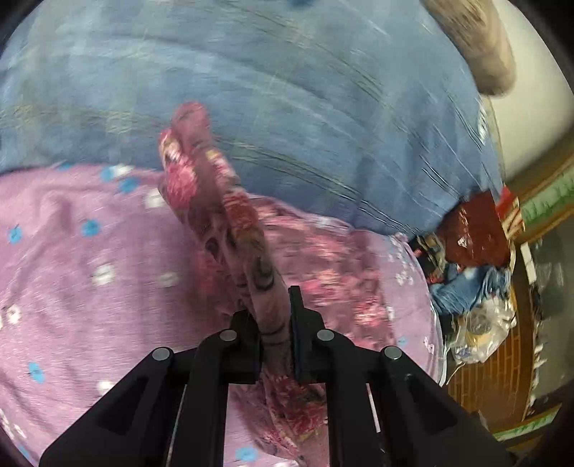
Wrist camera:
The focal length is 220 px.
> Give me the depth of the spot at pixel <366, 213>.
425 mm
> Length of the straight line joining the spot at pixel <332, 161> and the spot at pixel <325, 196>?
63 mm
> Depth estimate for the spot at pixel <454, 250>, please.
514 mm
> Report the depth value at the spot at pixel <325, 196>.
362 mm
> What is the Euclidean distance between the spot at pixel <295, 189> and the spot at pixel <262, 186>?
54 mm
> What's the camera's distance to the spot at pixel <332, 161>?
322 mm
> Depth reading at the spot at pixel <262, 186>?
315 mm
